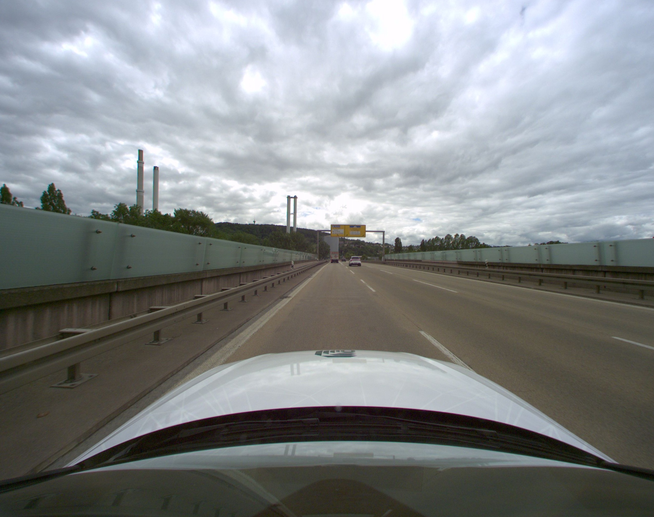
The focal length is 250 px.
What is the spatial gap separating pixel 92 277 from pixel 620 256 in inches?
639

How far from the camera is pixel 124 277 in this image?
4.83 m

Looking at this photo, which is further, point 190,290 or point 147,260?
point 190,290

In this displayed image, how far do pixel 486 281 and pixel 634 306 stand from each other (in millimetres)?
7563

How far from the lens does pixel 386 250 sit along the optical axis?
2502 inches

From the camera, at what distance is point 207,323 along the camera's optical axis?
215 inches

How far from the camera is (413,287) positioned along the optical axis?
12.4m

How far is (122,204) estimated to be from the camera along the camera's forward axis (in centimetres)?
4025

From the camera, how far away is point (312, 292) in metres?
11.1

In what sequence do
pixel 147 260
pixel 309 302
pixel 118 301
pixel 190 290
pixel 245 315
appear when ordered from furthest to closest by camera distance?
pixel 309 302 → pixel 190 290 → pixel 245 315 → pixel 147 260 → pixel 118 301

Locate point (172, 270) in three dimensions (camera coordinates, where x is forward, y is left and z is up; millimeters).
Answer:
(6136, 3785, -301)

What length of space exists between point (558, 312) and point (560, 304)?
1333 millimetres

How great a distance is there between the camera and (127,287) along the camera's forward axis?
4.67m

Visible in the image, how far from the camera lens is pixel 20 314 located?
321 cm

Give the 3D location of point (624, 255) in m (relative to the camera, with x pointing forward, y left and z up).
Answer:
(9.23, -11.47, 0.11)

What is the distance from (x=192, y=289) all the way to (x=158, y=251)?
1716mm

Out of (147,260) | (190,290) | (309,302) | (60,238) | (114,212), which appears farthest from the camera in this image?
(114,212)

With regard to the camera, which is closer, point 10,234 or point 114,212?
point 10,234

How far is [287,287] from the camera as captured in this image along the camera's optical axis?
12.1 meters

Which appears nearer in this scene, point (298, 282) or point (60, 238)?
point (60, 238)

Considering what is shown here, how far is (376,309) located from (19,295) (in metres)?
6.71

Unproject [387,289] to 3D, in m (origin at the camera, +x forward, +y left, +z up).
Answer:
(11.44, -2.83, -1.45)

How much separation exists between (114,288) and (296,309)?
13.9ft
